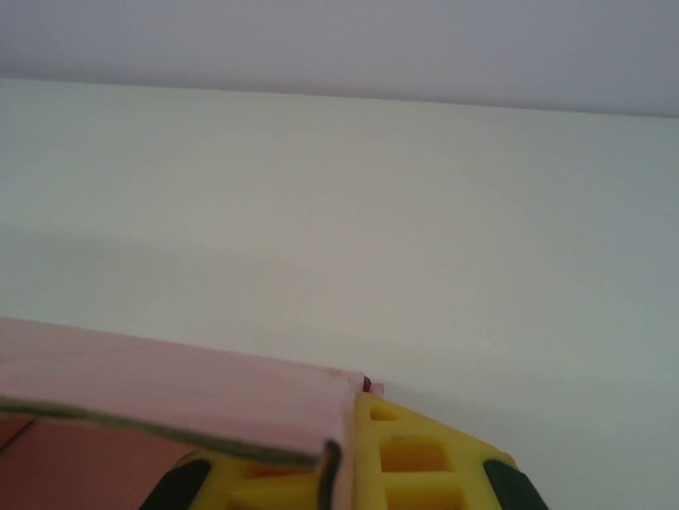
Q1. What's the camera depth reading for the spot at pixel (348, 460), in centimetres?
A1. 6.5 cm

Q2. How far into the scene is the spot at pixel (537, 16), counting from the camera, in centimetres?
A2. 44.7 cm

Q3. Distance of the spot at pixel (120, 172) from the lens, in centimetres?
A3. 36.5 cm

